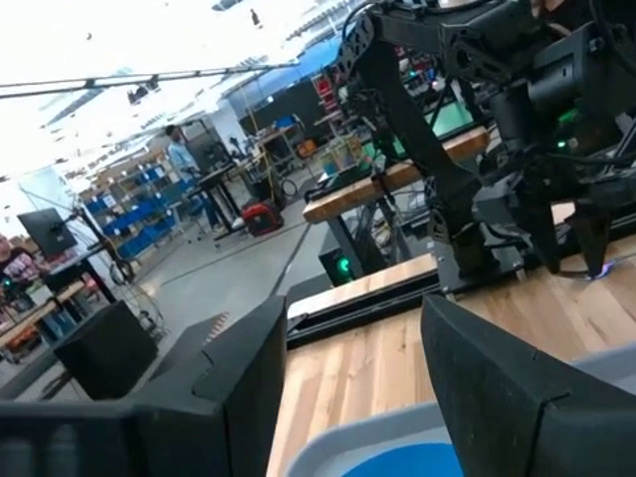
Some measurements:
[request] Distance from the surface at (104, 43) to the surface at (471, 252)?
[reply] approx 522.9 centimetres
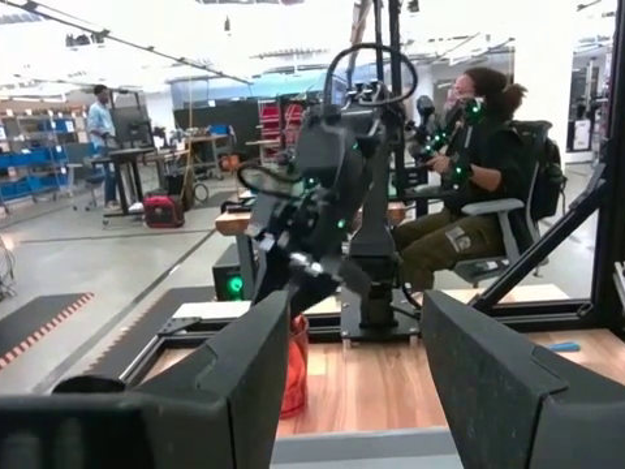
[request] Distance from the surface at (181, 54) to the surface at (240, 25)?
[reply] approx 80.0 centimetres
